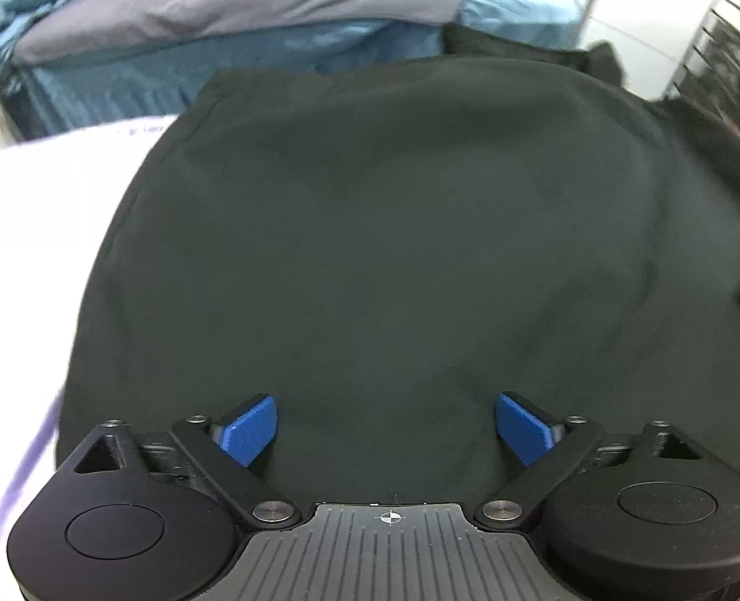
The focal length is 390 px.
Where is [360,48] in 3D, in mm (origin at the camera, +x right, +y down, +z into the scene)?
(-17, -386, 506)

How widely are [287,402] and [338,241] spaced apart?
0.083 metres

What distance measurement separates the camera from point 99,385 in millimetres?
162

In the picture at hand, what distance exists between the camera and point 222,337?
179 mm

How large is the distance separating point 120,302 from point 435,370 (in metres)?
0.173

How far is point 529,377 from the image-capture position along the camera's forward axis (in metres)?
0.157

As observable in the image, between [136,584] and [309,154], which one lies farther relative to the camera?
[309,154]

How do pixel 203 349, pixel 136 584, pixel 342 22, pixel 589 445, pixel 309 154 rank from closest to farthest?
pixel 136 584 → pixel 589 445 → pixel 203 349 → pixel 309 154 → pixel 342 22

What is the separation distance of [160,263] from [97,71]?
93.8 centimetres

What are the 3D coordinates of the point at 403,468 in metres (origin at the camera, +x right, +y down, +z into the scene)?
(0.013, 0.068, 0.147)

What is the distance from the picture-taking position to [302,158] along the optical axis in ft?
0.715

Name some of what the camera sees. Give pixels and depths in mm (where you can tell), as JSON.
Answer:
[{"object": "pale lilac sheet", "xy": [23, 241]}, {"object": "large black garment", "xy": [398, 241], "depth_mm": 191}, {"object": "dark appliance", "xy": [738, 80]}]

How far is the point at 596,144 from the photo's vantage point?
0.200 metres

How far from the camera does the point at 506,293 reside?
17.3 cm

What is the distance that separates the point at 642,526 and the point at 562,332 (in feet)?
0.427

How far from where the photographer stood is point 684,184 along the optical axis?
0.199 m

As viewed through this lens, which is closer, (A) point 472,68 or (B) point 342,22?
(A) point 472,68

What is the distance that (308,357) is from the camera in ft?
0.562
